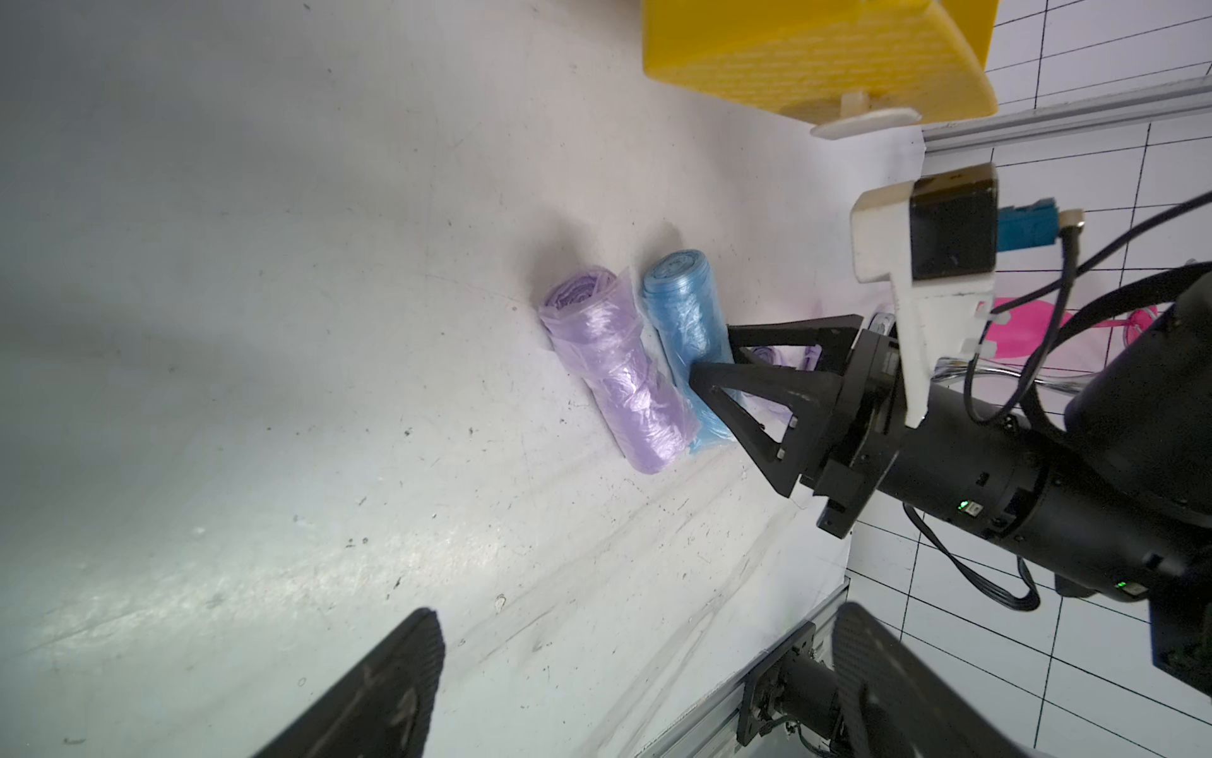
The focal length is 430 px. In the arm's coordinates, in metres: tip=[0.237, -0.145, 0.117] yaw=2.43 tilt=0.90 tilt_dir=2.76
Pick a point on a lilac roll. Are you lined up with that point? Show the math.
Lilac roll: pixel (591, 317)
Where the gripper would land if lowered vertically: (417, 486)
Offset right in the picture: about 0.059 m
Offset up in the picture: about 0.057 m
Picture right, in the arm's axes = (cos(yaw), sin(yaw)) = (cos(2.43), sin(2.43)) = (-0.757, 0.653)
Picture up, in the arm's axes = (-sin(yaw), cos(yaw)) = (-0.653, -0.757)
Move = offset right * picture right + offset up * picture up = 0.059 * (-0.757, 0.653) + 0.057 * (-0.653, -0.757) = (-0.082, -0.005) m
New position = tip + move = (0.237, -0.145) + (-0.082, -0.005) = (0.155, -0.150) m
Length of the move = sqrt((-0.082)^2 + (-0.005)^2) = 0.082 m
Lined up (within 0.02 m)? 0.082 >= 0.02, so no
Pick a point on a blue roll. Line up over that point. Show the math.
Blue roll: pixel (679, 282)
Where the gripper would land if lowered vertically: (417, 486)
Offset right in the picture: about 0.126 m
Offset up in the picture: about 0.069 m
Picture right, in the arm's axes = (cos(yaw), sin(yaw)) = (cos(2.43), sin(2.43)) = (-0.757, 0.653)
Picture up, in the arm's axes = (-sin(yaw), cos(yaw)) = (-0.653, -0.757)
Move = offset right * picture right + offset up * picture up = 0.126 * (-0.757, 0.653) + 0.069 * (-0.653, -0.757) = (-0.140, 0.030) m
New position = tip + move = (0.237, -0.145) + (-0.140, 0.030) = (0.097, -0.115) m
Length of the move = sqrt((-0.140)^2 + 0.030^2) = 0.143 m
Lined up before moving (within 0.02 m)? 0.143 >= 0.02, so no
